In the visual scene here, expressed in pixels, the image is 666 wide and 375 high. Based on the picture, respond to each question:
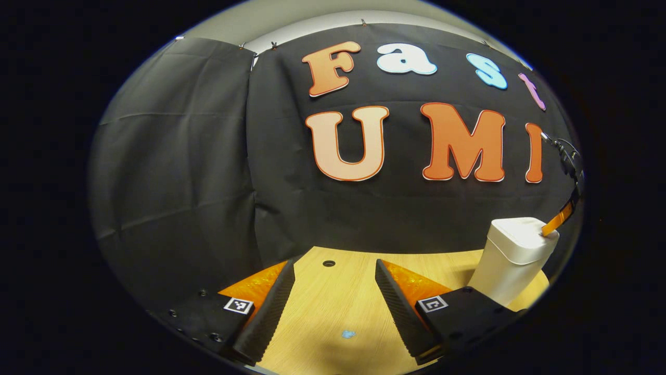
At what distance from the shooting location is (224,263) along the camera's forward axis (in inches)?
22.55

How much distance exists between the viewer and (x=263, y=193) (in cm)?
75.7

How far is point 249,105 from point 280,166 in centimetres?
43.6

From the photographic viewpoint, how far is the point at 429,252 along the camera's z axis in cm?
62.0

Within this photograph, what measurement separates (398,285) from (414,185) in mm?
565

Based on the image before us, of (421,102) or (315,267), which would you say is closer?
(421,102)

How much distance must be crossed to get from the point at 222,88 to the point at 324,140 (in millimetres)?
592

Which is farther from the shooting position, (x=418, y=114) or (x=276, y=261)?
(x=276, y=261)

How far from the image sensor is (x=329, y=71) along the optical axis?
1.901 ft

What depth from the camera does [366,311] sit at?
1.160 ft

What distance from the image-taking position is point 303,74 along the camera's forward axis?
0.624 meters

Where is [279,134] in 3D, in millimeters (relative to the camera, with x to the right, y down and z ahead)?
(-241, -288, 699)

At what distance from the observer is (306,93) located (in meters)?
0.642

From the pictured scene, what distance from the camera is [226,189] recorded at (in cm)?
62.4

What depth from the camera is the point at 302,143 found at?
2.277 ft

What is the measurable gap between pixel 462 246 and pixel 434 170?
44.5 centimetres

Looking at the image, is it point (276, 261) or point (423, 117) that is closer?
point (423, 117)

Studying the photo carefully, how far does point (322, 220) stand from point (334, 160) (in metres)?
0.308

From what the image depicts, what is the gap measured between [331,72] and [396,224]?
810mm

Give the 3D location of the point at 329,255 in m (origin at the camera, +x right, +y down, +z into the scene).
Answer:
(-0.015, 0.354, 0.731)

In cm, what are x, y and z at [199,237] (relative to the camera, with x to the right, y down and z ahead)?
(-53.5, 21.9, 48.8)
